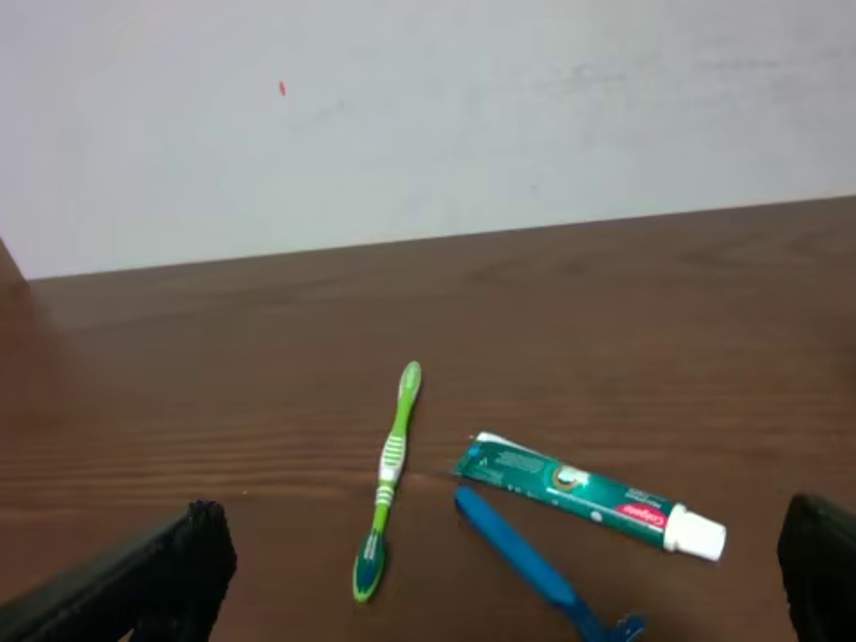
Query: whats the distance to the toothbrush near (370, 560) from the gripper fingers
Result: 20.4 cm
Query: Robot, is the teal toothpaste tube near (500, 462) under 29 cm from your finger tips? Answer yes or no.
Result: yes
Query: If the hand keeps moving straight where it points, how far until the fingertips are level with the blue razor near (493, 526)?
Result: 13.6 cm
Query: For the fingers to point straight at the blue razor near (493, 526), how much horizontal and vertical travel is needed?
Result: 0.1 cm to the right; 13.9 cm down
